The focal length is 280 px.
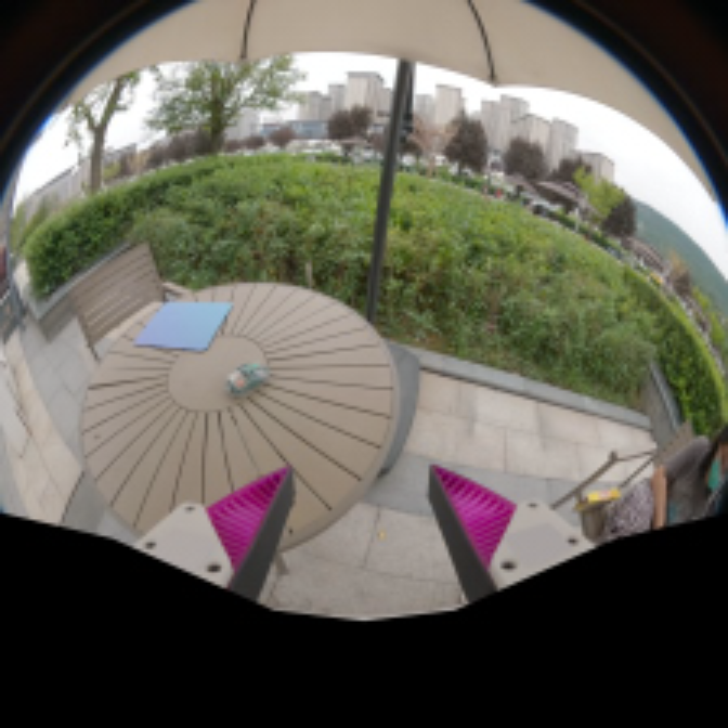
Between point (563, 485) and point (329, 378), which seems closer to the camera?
point (329, 378)

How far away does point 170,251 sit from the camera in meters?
2.066

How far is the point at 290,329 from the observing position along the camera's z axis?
0.698 m

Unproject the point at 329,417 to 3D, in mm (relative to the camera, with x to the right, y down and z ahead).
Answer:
(-64, 101, 516)

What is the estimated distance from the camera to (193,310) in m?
0.714

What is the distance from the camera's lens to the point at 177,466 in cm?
38.9

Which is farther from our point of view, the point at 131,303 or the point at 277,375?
the point at 131,303

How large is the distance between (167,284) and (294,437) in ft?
3.742

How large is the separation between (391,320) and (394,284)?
270 mm

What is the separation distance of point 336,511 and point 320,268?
5.857 feet

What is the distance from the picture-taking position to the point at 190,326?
65.9 cm

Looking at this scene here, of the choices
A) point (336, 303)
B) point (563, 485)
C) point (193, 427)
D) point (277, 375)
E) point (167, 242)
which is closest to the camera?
point (193, 427)

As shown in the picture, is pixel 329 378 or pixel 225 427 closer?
pixel 225 427

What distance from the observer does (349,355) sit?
647mm

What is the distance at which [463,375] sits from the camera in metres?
1.881

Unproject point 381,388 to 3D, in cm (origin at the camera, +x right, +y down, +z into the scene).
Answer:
(3.6, 5.2, 58.6)

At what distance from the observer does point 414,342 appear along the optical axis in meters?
2.030

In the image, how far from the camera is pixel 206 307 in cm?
73.1

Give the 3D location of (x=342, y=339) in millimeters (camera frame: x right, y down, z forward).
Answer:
(-53, -57, 690)

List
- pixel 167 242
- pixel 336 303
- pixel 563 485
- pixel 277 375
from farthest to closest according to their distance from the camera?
pixel 167 242 → pixel 563 485 → pixel 336 303 → pixel 277 375

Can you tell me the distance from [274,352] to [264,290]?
0.299 meters

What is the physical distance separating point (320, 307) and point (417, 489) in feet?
3.407

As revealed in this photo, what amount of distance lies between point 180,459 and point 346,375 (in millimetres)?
377
